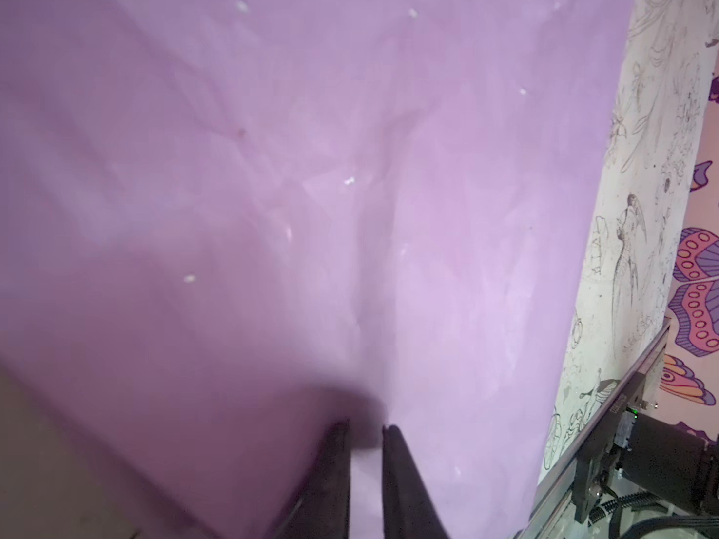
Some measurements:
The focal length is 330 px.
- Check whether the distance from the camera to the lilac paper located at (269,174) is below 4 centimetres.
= No.
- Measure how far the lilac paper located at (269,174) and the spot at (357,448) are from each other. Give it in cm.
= 7.7
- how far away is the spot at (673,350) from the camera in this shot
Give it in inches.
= 21.1
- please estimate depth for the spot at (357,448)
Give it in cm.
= 9.8
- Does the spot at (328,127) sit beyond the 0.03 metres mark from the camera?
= Yes.
